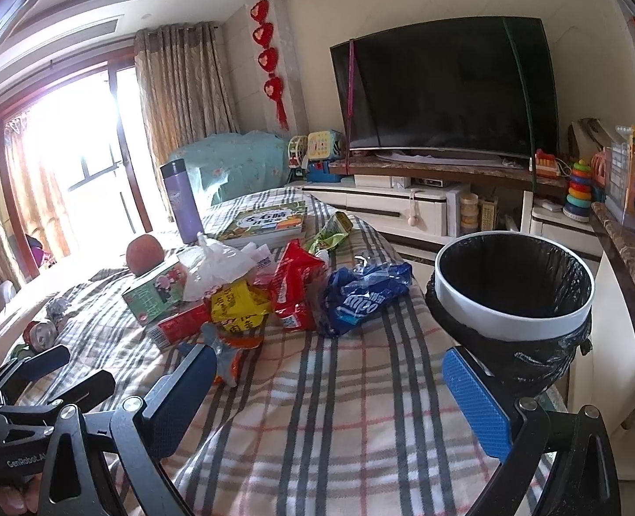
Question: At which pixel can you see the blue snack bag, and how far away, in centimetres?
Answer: [363, 296], 23.8 centimetres

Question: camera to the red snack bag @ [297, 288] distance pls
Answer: 23.8 centimetres.

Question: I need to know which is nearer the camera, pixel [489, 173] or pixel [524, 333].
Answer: Pixel [524, 333].

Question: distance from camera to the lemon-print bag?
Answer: This image doesn't seem to have a lemon-print bag in it.

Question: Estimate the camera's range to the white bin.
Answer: 17.6 centimetres.

